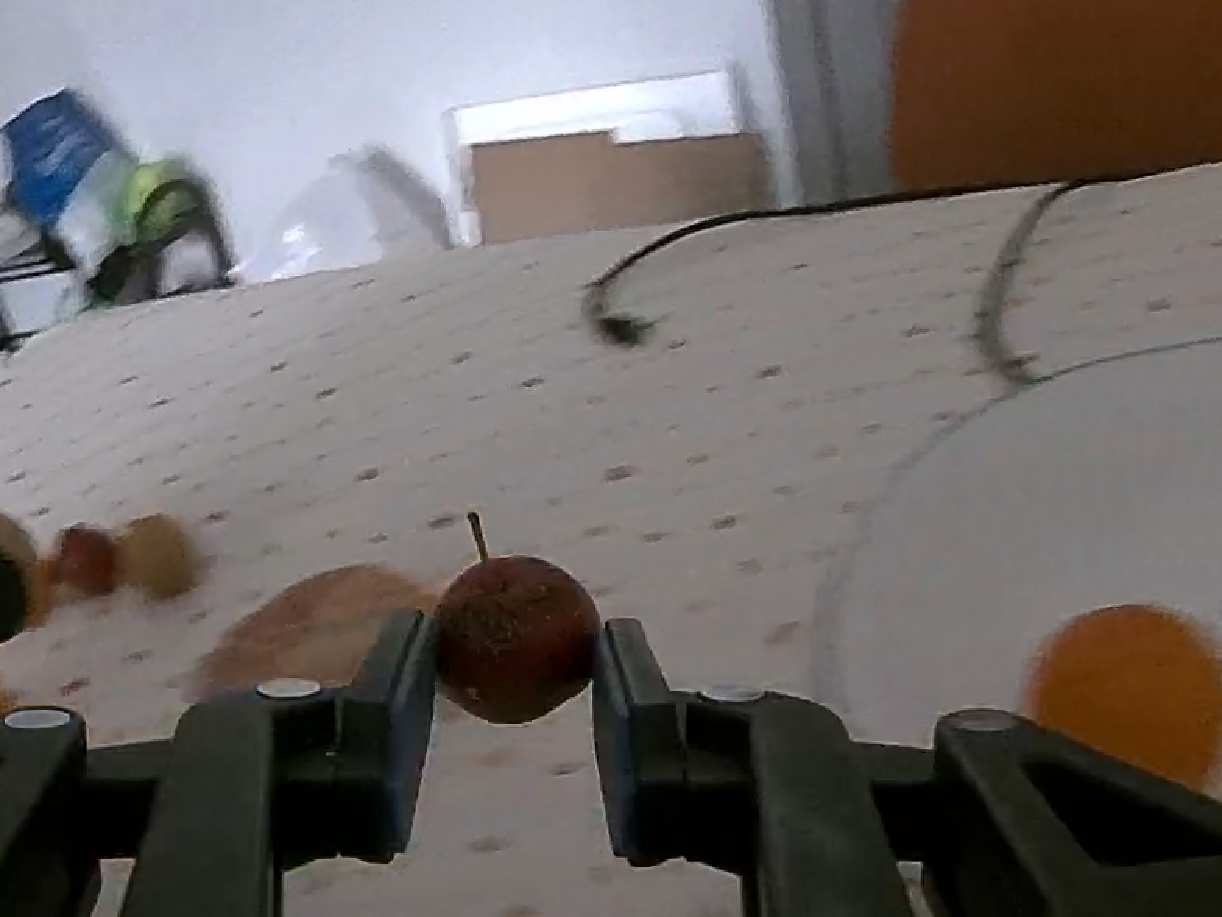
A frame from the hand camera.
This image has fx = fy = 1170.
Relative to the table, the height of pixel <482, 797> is 0 mm.
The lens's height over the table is 194 mm.
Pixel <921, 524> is 31 mm above the table.
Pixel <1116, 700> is 32 mm above the table.
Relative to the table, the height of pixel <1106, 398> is 33 mm.
